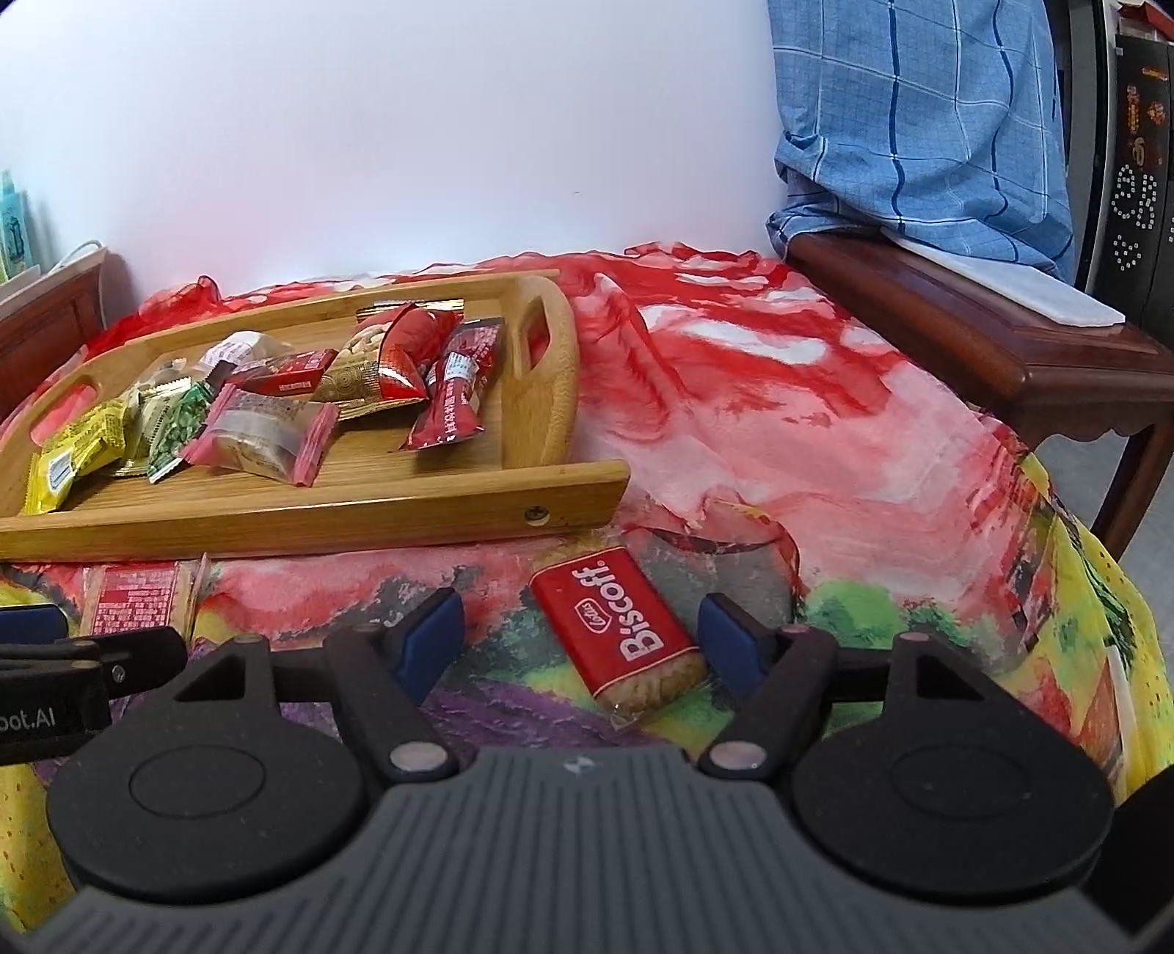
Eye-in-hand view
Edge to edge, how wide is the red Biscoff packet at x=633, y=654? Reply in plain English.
Around 3.2 centimetres, I'd say.

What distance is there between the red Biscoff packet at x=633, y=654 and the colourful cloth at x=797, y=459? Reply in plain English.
About 12.5 centimetres, straight-line.

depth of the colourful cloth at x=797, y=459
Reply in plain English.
22.4 centimetres.

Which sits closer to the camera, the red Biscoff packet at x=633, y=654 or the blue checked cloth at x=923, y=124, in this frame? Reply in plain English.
Closer: the red Biscoff packet

